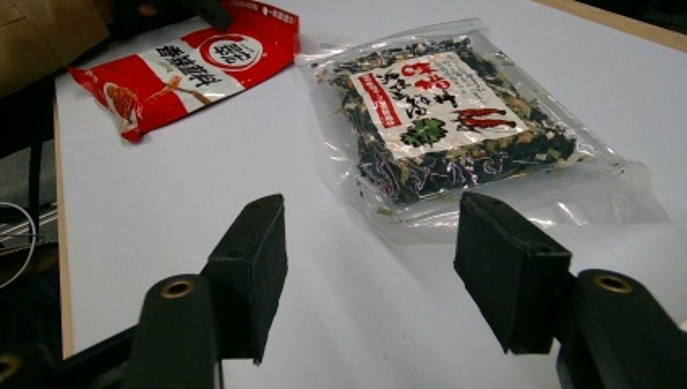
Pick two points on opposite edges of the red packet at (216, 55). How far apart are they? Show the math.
Actual span ≈ 21.4 cm
Endpoints: (104, 105), (297, 20)
Span in the image = √((297 − 104)² + (105 − 20)²) = 211 px
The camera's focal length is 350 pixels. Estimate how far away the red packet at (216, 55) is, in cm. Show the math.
Distance = focal length × actual span / span in the image = 350 × 21.4 / 211 = 35.5 cm
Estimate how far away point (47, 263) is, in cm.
36.0
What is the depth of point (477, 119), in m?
0.254
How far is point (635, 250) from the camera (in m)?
0.193
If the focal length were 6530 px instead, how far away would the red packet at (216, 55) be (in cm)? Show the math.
Distance = focal length × actual span / span in the image = 6530 × 21.4 / 211 = 662.3 cm
